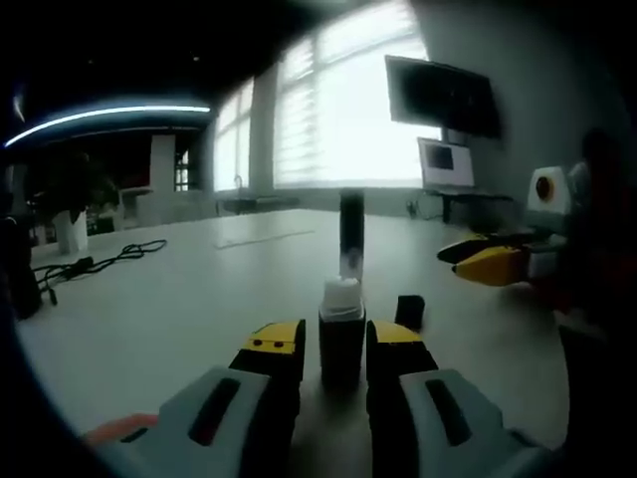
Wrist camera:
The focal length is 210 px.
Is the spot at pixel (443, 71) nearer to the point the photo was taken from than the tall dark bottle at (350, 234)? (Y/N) N
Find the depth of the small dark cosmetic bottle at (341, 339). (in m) I'd say 0.098 m.
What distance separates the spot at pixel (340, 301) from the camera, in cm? That's 9.7 cm.
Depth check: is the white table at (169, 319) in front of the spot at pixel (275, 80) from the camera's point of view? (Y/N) Y
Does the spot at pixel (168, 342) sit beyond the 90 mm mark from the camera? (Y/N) Y
